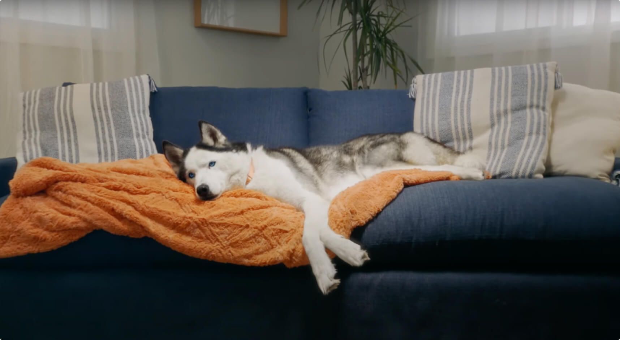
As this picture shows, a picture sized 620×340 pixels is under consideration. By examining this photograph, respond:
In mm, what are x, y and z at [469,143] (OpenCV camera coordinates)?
(794, -134, 2160)

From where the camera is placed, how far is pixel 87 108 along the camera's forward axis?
2.26 m

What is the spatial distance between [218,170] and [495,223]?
1.07 metres

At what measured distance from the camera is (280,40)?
12.6 ft

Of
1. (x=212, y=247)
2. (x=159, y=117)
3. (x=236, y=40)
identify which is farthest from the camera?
(x=236, y=40)

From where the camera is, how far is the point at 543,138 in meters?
1.98

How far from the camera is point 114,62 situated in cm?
303

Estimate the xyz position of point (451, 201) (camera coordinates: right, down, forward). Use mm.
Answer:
(494, 109, 1521)

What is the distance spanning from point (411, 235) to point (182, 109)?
4.94 feet

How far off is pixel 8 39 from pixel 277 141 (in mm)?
1799

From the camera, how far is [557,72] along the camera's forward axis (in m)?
2.11

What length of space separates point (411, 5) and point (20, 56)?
294 cm

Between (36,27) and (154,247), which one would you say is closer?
(154,247)

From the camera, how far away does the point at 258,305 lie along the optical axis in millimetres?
1451

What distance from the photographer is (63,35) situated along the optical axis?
2850mm

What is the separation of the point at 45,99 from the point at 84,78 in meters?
0.69

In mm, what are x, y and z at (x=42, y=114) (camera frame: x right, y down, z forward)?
(-1381, -287, 2244)

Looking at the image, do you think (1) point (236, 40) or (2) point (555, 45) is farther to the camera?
(1) point (236, 40)

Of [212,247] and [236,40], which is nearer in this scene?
[212,247]

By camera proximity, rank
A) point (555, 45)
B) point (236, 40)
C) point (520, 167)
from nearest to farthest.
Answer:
point (520, 167)
point (555, 45)
point (236, 40)

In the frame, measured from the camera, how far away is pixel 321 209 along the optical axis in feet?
5.03

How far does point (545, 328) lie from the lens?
56.4 inches

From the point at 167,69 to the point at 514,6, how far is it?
260cm
